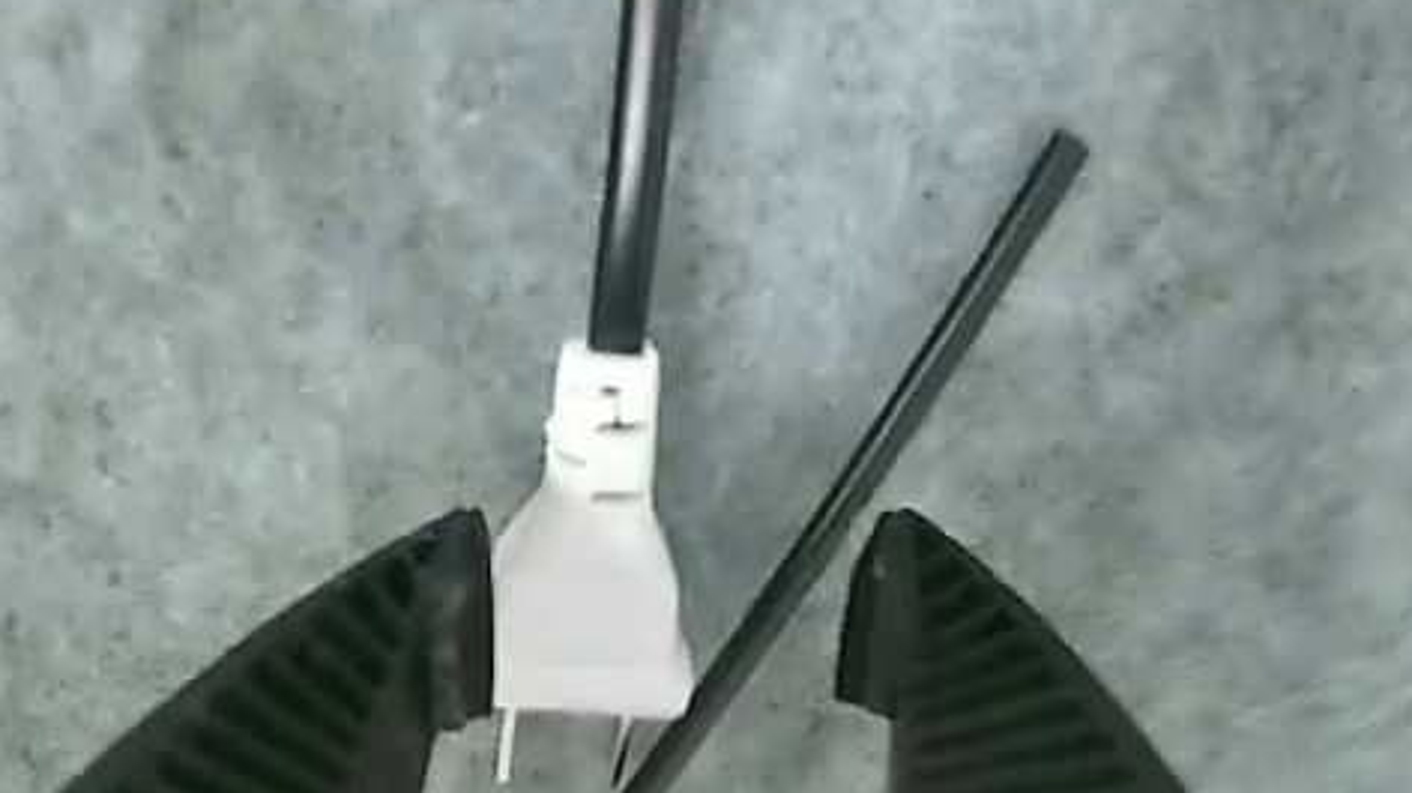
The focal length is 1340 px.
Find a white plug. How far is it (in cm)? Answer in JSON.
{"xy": [593, 641], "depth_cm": 13.7}
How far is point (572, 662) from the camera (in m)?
0.137
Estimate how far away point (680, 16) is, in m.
0.125
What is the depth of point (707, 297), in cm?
14.1
